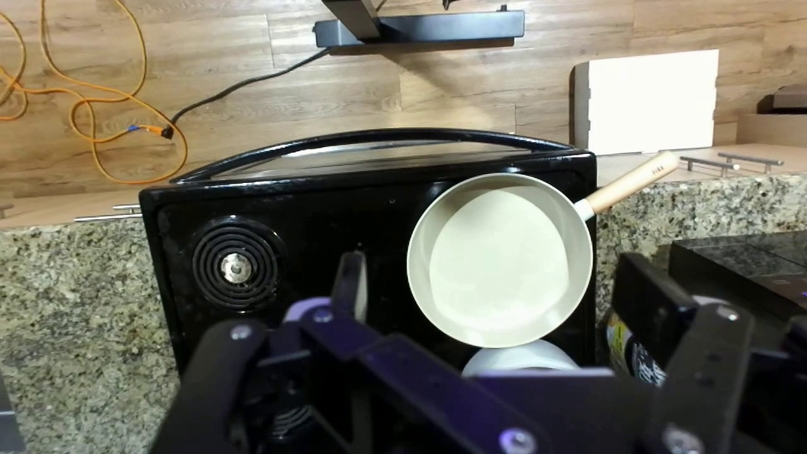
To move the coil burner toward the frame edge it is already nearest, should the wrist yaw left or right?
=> Right
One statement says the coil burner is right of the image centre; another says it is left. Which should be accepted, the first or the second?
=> The second
